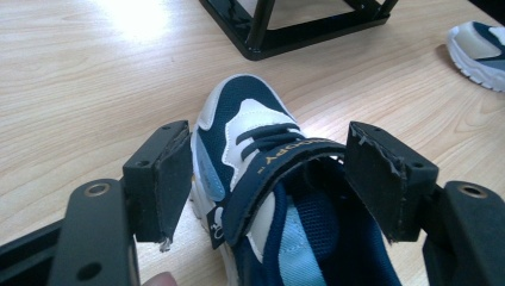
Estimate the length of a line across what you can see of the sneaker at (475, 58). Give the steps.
Actual size: about 7.8 cm
Edges: (475, 23), (475, 81)
Size in the image = 81 - 23 = 58 px
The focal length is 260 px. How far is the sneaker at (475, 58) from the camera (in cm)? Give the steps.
Distance from the camera = focal length * actual size / size in the image = 260 * 7.8 / 58 = 35.0 cm
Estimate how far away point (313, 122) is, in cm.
26.1
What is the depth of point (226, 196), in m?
0.14
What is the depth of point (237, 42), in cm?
28.7
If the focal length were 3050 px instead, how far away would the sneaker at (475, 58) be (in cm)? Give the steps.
Distance from the camera = focal length * actual size / size in the image = 3050 * 7.8 / 58 = 410.2 cm
